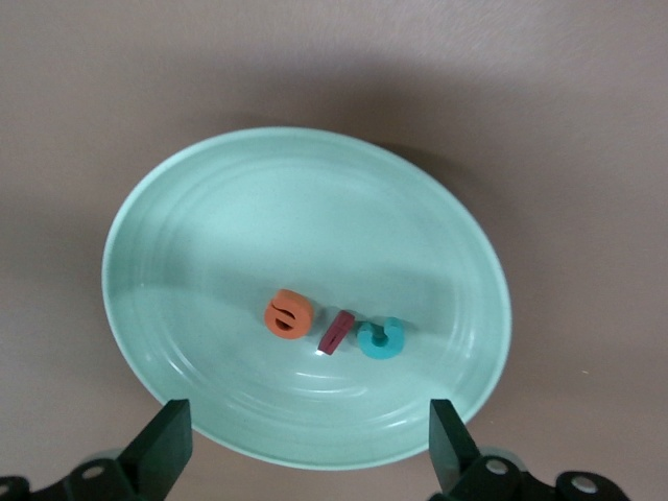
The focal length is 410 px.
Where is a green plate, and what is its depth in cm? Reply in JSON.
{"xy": [293, 209], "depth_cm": 18.7}
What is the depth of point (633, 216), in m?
0.18
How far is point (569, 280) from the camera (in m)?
0.20
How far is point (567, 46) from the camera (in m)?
0.15
